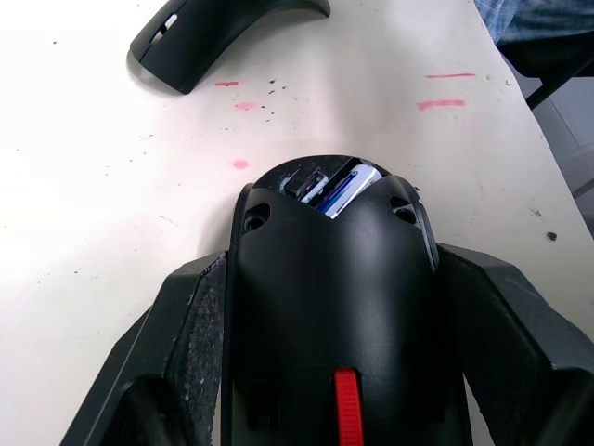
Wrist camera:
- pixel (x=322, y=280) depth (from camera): 9 cm
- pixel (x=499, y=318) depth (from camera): 6 cm
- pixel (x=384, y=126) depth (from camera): 16 cm
